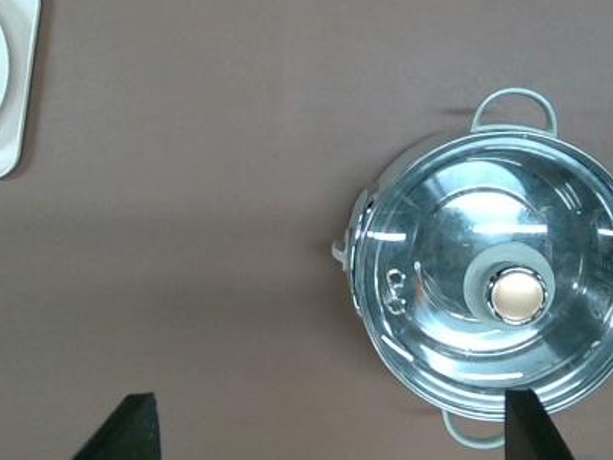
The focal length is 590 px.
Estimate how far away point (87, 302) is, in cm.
61.9
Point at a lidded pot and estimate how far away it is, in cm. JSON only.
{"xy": [506, 277], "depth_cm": 42.9}
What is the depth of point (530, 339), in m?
0.555
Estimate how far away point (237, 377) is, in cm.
62.3
